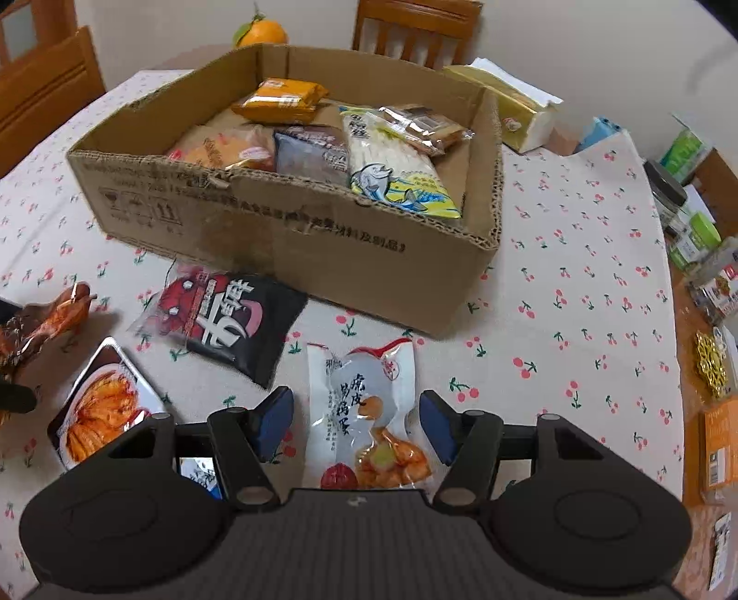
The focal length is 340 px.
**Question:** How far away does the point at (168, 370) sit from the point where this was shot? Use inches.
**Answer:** 6.4 inches

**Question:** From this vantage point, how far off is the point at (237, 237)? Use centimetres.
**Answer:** 16.2 centimetres

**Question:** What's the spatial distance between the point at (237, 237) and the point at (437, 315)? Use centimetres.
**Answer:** 10.9 centimetres

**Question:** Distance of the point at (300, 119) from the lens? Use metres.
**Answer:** 0.257 metres

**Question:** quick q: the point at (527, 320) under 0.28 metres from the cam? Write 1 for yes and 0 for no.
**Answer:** 1

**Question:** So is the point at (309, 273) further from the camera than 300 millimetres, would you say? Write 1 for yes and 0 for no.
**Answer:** 0

